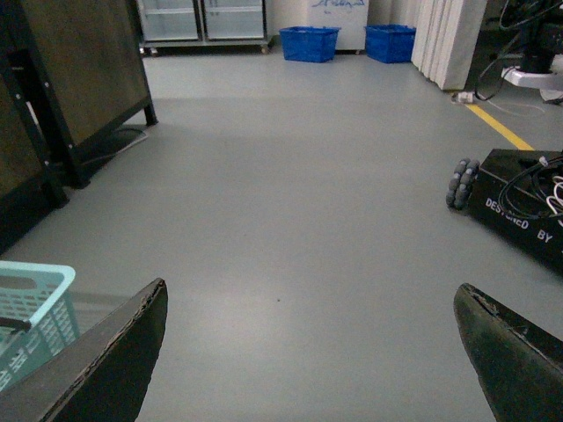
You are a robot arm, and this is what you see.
Assess if pixel column 548, row 63 is at a larger distance from the camera than pixel column 485, row 301. Return a boolean.

True

Tell which is farther away: pixel column 457, row 198 or pixel column 489, row 310.

pixel column 457, row 198

If you measured straight from pixel column 489, row 310 to pixel column 457, row 198 with a ruler, what would you get (centimetres)? Leave out the unit.

106.5

Is it the case that pixel column 530, row 403 is closer to the camera than pixel column 57, row 120? Return a boolean.

True

